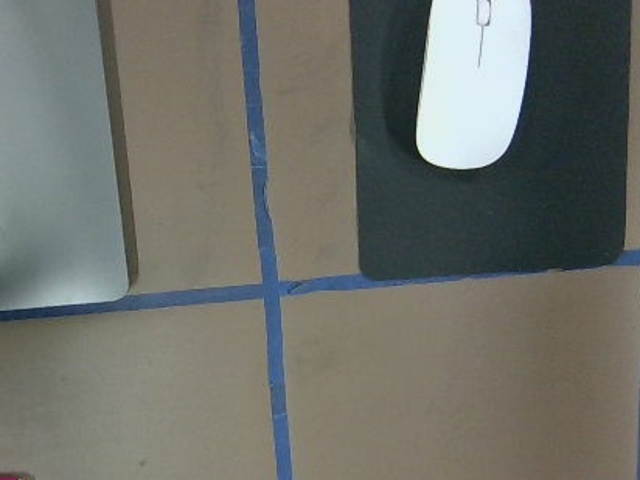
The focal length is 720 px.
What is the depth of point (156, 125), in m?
0.431
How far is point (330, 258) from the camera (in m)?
0.447
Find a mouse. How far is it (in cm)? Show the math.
Pixel: (477, 55)
Opposite edges: (424, 62), (526, 75)
Size in pixels = sqrt((526 - 424)**2 + (75 - 62)**2) = 103 px
Physical size ~ 5.8 cm
Distance from the camera = focal length * physical size / size in pixels = 720 * 5.8 / 103 = 40.5 cm
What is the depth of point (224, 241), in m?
0.445
